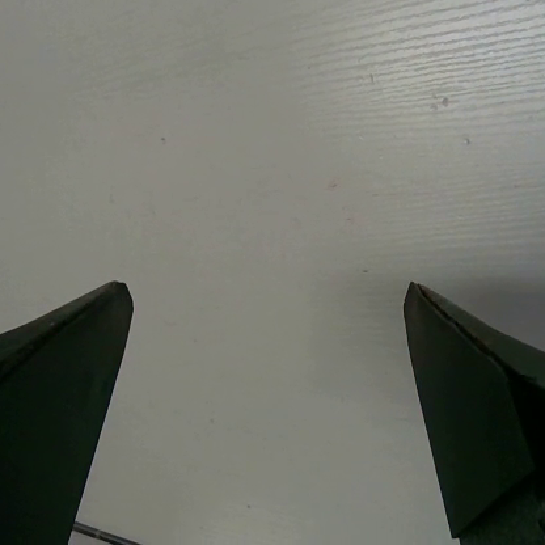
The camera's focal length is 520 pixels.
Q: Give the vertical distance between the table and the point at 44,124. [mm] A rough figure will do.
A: 0 mm
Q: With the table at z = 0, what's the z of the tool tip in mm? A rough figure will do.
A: 149 mm
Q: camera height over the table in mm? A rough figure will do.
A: 271 mm
